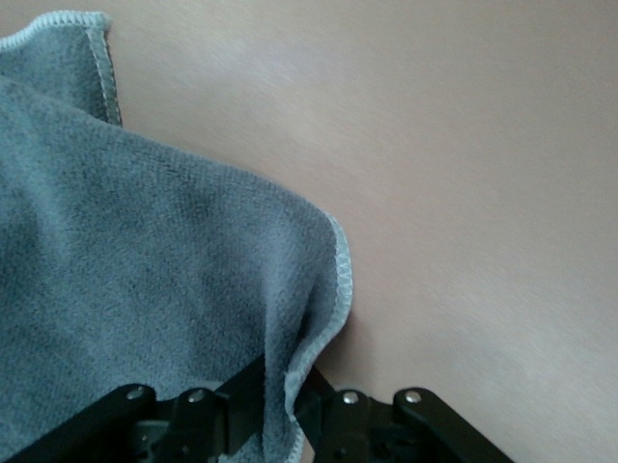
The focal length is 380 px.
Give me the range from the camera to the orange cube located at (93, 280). not in view
depth from camera for pixel (70, 66) about 15.2cm
Tell me the distance from the viewpoint to the towel located at (146, 280). about 14.9cm
